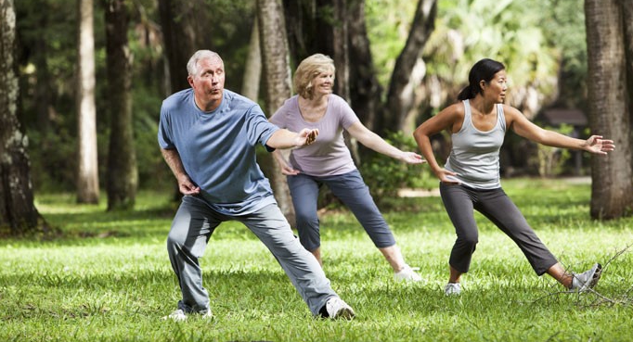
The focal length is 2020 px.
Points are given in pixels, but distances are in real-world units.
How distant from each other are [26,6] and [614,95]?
148 ft

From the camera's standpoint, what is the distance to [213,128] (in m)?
14.2

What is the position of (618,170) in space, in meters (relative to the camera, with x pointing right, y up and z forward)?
(4.68, 0.01, 31.36)

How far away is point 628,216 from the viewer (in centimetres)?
3169

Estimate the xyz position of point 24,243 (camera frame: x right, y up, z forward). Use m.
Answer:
(-4.62, -1.14, 32.01)

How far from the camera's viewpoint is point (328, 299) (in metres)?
14.5

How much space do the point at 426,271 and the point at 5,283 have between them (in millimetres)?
4282

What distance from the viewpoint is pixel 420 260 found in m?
22.6

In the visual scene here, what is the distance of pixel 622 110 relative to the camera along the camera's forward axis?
31.1m

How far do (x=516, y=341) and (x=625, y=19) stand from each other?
22.9 metres

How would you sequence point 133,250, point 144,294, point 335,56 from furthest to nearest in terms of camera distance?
point 335,56 > point 133,250 > point 144,294

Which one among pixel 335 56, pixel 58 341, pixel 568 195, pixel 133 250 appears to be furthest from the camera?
pixel 568 195

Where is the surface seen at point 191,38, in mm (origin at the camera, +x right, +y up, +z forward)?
(-2814, 2992, 45636)

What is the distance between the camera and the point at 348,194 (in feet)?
62.1

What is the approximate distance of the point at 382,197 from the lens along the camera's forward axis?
142 feet

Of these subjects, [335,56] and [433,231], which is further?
[335,56]

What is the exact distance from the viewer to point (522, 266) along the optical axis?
67.7ft

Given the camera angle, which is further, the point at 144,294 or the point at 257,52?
the point at 257,52

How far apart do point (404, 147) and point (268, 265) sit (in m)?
22.8

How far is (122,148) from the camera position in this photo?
53951 millimetres

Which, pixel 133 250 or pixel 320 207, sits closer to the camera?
pixel 133 250

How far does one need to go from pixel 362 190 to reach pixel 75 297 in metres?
2.96

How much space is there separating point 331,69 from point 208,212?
11.4 feet
